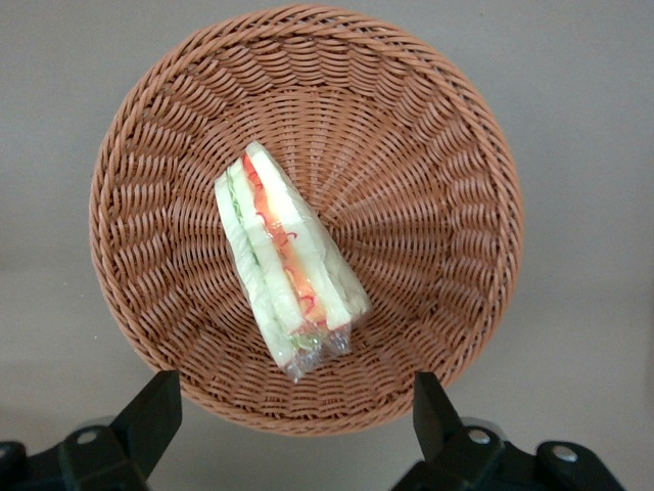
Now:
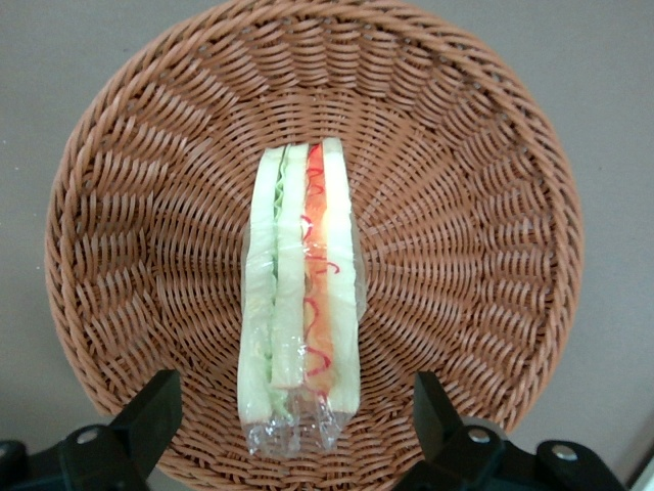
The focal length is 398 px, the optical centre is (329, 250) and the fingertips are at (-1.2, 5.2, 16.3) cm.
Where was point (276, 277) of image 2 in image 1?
[258, 264]
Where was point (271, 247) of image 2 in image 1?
[246, 246]
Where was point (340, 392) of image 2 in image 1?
[333, 314]
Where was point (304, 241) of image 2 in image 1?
[265, 230]
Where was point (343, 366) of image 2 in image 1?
[324, 296]
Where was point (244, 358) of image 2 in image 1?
[262, 327]
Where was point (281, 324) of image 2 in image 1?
[275, 293]
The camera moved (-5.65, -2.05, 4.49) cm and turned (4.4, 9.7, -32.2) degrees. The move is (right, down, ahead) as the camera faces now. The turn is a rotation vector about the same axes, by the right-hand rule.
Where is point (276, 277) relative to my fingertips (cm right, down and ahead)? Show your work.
In image 1: (258, 264)
Lens distortion: small
Without the rotation = (258, 264) rotated by (-4.4, -9.7, 32.2) degrees = (184, 233)
Disparity in x = 184 - 276 = -92 px
Pixels from centre = 184 - 329 = -145 px
Depth = (focal length * move right - pixels from centre * move ahead) / disparity = (398 * (-5.65) - (-145) * 4.49) / (-92) = (-2248.7 - (-651.05)) / (-92) = -1597.65 / (-92) = 17.4 cm
Right of the camera = (x - centre x) * depth / focal length = (276 - 329) * 17.4 / 398 = -2.3 cm
Down from the camera = (y - centre y) * depth / focal length = (277 - 250) * 17.4 / 398 = 1.2 cm
Offset = (right, down, depth) - fingertips = (-2.3, 1.2, 17.4) - (-1.2, 5.2, 16.3) = (-1.1, -4.0, 1.1) cm
Between the fingers? no
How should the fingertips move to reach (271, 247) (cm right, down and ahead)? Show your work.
In image 1: (246, 246)
Lens distortion: small
Without the rotation = (246, 246) rotated by (-4.4, -9.7, 32.2) degrees = (184, 211)
Disparity in x = 184 - 271 = -87 px
Pixels from centre = 184 - 329 = -145 px
Depth = (focal length * move right - pixels from centre * move ahead) / disparity = (398 * (-5.65) - (-145) * 4.49) / (-87) = (-2248.7 - (-651.05)) / (-87) = -1597.65 / (-87) = 18.4 cm
Right of the camera = (x - centre x) * depth / focal length = (271 - 329) * 18.4 / 398 = -2.7 cm
Down from the camera = (y - centre y) * depth / focal length = (247 - 250) * 18.4 / 398 = -0.1 cm
Offset = (right, down, depth) - fingertips = (-2.7, -0.1, 18.4) - (-1.2, 5.2, 16.3) = (-1.5, -5.3, 2.1) cm
Between the fingers? no
